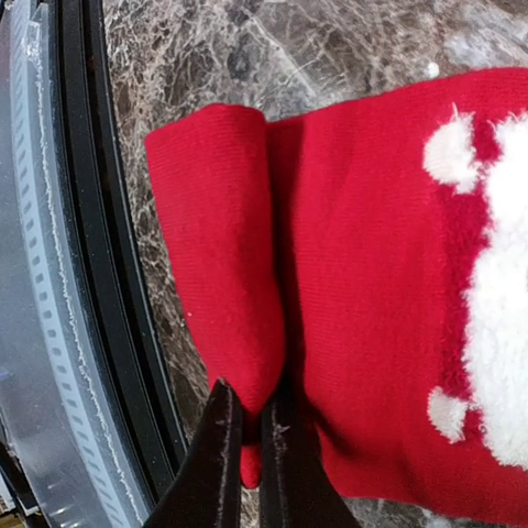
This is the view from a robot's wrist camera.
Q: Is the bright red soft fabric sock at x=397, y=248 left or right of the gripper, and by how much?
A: Right by 24mm.
